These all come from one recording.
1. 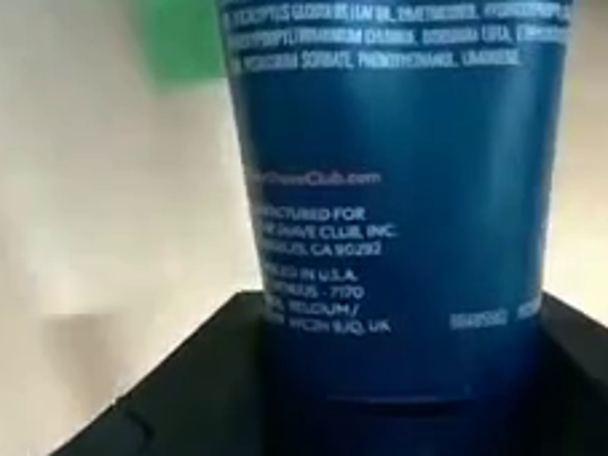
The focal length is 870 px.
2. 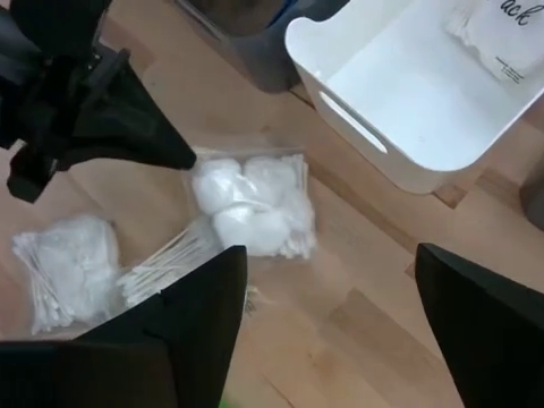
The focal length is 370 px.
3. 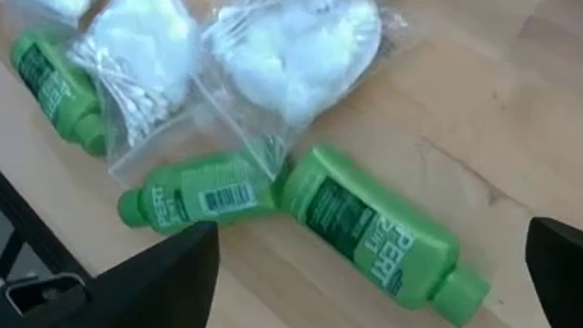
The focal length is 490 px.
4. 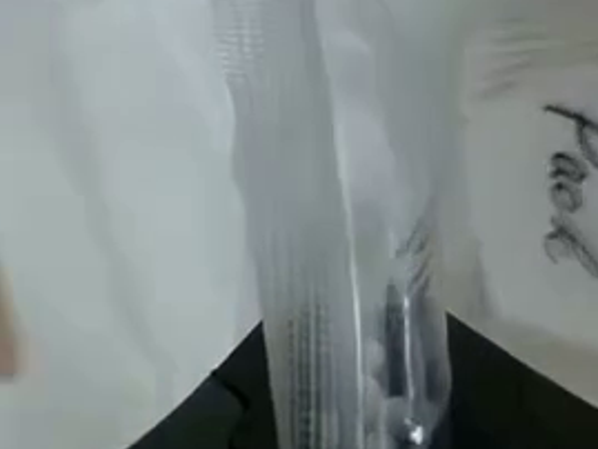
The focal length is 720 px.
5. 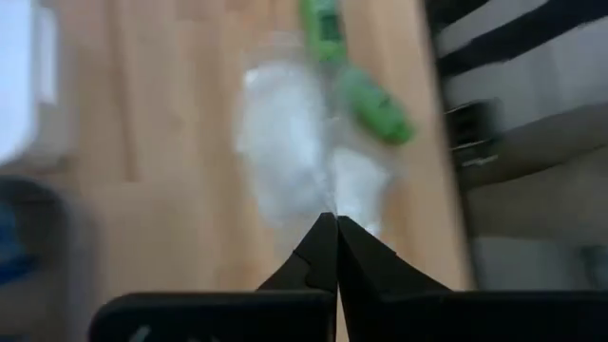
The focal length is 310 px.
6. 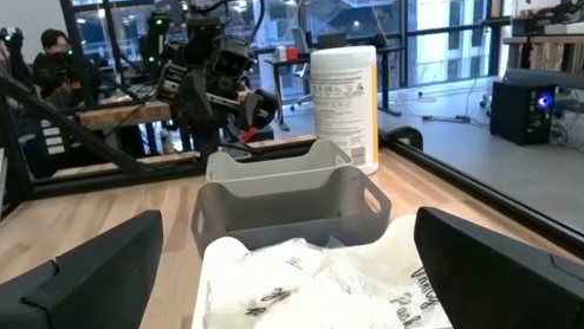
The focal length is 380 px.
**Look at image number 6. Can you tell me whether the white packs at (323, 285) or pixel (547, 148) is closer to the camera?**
the white packs at (323, 285)

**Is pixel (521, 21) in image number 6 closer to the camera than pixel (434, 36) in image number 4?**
no

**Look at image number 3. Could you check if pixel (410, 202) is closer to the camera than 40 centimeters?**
yes

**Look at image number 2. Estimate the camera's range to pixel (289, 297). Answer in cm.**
26.8 centimeters

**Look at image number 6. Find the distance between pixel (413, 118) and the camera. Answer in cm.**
460.3 centimeters

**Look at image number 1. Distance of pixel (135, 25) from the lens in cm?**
15.2 centimeters

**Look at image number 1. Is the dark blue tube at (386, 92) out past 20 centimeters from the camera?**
no

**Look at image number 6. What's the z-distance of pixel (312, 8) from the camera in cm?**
422.5 centimeters

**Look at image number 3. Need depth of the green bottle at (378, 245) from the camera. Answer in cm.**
20.4 centimeters

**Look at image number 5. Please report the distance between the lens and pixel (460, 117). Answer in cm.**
33.5 centimeters

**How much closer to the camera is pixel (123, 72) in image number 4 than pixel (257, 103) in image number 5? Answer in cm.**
5.1 centimeters

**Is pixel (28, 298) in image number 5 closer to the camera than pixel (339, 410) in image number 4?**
no

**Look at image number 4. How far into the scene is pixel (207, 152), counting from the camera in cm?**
21.6 centimeters

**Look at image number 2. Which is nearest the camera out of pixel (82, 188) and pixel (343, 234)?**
pixel (343, 234)

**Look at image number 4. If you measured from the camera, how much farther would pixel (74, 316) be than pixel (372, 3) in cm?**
4.3 centimeters

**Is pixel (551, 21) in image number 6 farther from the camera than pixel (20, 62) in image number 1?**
yes

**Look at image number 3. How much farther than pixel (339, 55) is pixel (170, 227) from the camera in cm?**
4.6 centimeters

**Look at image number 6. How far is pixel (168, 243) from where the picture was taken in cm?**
50.4 centimeters

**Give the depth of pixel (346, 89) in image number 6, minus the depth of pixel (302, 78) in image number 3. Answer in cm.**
39.7 centimeters

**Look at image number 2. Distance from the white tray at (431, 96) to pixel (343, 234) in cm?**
12.6 centimeters

